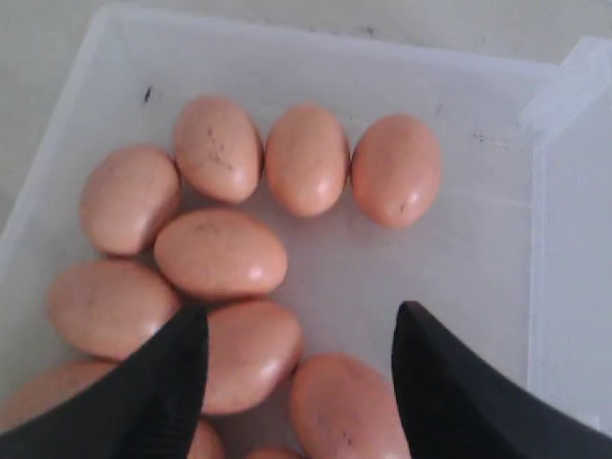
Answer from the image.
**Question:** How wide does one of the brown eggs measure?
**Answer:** 40 millimeters

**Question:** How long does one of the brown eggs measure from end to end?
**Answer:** 56 millimeters

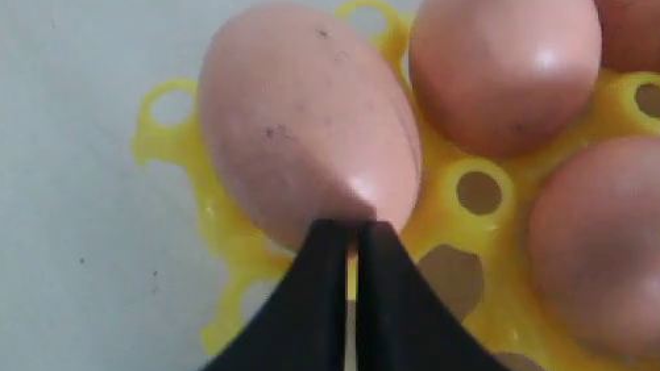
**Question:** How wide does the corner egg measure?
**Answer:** 42 millimeters

